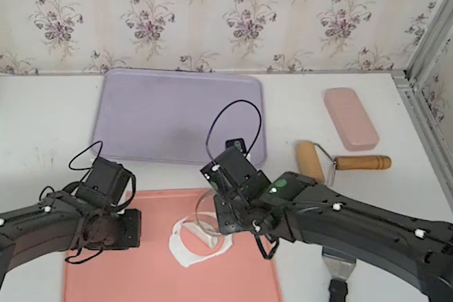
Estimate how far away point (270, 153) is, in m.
1.07
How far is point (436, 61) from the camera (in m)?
1.21
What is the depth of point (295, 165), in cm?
106.5
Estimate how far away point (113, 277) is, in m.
0.90
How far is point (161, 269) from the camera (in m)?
0.92
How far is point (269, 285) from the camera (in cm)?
89.6
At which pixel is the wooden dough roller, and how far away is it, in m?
(342, 161), 1.040 m
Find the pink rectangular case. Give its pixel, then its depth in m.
(355, 128), 1.108 m
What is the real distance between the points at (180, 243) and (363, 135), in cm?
47.5
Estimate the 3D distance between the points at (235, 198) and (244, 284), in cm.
26.3
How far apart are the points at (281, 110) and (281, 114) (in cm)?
0.8
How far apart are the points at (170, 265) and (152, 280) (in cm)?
4.5
